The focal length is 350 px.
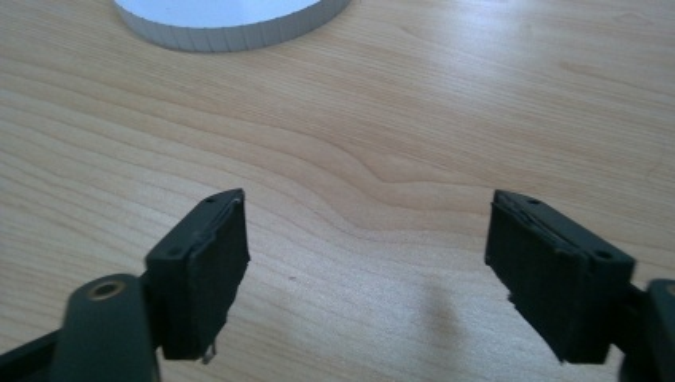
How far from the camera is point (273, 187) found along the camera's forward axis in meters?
0.15

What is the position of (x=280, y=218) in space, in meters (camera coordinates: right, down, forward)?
(-0.023, 0.012, 0.143)

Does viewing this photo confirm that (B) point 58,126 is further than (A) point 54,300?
Yes

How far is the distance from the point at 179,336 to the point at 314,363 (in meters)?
0.06

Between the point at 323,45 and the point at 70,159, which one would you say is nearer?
the point at 70,159

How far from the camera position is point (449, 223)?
141mm

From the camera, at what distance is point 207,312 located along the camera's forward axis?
0.07 meters

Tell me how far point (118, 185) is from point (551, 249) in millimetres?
165

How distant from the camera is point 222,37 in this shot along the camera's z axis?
0.19 metres

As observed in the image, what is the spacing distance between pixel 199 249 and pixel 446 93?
0.501 ft

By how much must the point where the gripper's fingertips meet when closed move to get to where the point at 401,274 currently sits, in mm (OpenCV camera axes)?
(16, 25, 18)

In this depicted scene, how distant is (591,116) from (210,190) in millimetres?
185

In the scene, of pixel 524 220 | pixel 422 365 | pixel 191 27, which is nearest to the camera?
pixel 524 220

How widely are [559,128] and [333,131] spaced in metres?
0.11

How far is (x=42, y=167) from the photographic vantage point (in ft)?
0.52

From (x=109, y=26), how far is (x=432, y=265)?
237 millimetres

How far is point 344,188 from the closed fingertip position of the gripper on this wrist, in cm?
3.9

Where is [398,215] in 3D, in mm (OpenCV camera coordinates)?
(26, 10, 144)

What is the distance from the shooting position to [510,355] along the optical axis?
11.6 centimetres

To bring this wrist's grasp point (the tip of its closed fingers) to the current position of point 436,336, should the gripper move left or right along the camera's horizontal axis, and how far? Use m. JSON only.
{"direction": "right", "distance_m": 0.026}

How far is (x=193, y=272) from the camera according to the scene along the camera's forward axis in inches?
2.51

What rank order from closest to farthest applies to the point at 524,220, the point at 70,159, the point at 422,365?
the point at 524,220, the point at 422,365, the point at 70,159

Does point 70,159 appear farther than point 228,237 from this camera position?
Yes

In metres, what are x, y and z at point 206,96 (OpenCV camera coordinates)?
(-0.069, -0.050, 0.181)

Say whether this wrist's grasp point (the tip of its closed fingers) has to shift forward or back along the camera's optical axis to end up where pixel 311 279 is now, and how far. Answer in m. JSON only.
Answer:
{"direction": "forward", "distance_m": 0.018}

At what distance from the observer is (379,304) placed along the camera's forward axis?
12.5 cm

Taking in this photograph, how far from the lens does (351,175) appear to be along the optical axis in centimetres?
15.4
